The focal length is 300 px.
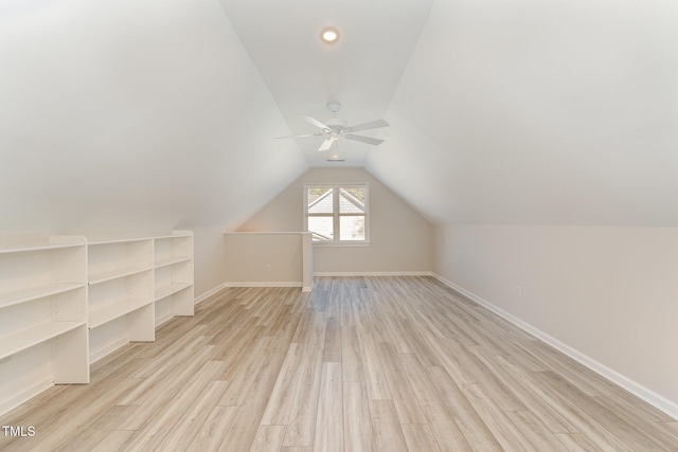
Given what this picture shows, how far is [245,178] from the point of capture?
4551 mm

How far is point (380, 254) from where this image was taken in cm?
721

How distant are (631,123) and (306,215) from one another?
616 cm

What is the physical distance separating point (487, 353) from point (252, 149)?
3.63 metres

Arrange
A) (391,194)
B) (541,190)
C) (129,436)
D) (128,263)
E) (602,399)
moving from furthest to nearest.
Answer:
(391,194) → (128,263) → (541,190) → (602,399) → (129,436)

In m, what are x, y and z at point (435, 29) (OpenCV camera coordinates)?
(0.71, -1.44, 2.17)

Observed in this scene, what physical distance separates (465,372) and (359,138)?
2647 millimetres

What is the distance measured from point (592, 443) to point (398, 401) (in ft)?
3.62

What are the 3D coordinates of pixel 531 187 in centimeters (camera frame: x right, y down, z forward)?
(179, -35, 276)

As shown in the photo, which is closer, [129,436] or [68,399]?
[129,436]

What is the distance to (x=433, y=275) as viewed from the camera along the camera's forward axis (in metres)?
6.95

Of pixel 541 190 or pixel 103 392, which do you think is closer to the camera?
pixel 103 392

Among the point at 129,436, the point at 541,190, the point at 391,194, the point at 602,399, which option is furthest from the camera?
the point at 391,194

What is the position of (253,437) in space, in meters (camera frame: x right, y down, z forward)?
(-0.50, 1.25, 1.75)

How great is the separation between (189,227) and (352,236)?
12.5 feet

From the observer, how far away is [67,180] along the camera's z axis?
204 centimetres

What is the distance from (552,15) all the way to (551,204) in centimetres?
177

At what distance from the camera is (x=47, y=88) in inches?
60.0

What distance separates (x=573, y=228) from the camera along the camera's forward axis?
281 centimetres

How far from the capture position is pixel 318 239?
7.28 metres

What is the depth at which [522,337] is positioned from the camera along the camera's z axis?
10.7ft

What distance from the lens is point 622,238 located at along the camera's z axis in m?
2.34
